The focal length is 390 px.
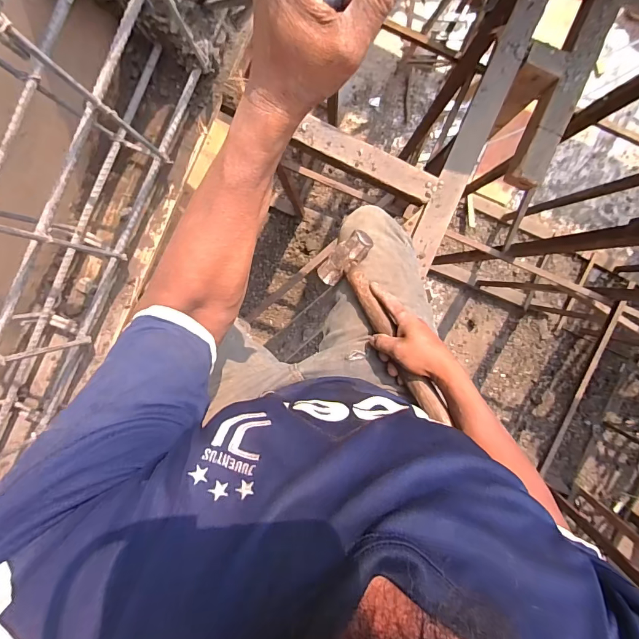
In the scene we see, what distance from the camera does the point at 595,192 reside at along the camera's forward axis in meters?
2.211

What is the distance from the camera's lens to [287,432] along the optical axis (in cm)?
27.6

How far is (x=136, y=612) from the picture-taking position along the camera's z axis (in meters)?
0.178

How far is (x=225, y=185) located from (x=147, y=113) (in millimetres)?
480

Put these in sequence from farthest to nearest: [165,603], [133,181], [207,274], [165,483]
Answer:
[133,181], [207,274], [165,483], [165,603]

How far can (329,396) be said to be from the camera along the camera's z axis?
1.356 feet

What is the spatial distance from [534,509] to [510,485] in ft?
0.064

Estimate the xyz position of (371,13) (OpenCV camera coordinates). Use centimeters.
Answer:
(3.1, -18.2, 22.1)

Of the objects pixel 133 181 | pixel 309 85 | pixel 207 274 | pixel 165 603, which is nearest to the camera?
pixel 165 603

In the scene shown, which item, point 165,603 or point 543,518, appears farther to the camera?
point 543,518

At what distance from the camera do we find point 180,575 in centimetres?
19.0

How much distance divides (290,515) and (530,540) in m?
0.147

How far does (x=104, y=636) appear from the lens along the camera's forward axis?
171mm

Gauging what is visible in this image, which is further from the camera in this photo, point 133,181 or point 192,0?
point 133,181

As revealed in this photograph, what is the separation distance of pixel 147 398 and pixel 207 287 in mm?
106

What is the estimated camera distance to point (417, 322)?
0.532 meters

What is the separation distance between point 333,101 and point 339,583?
2848mm

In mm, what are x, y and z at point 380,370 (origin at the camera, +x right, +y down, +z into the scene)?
(90, 72, 574)

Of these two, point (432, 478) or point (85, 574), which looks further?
point (432, 478)

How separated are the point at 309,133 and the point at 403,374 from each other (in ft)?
1.424

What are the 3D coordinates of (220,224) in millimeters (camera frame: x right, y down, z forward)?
(-78, -77, 315)

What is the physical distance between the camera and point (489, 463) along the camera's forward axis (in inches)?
11.37

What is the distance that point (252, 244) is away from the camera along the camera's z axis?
0.338 meters
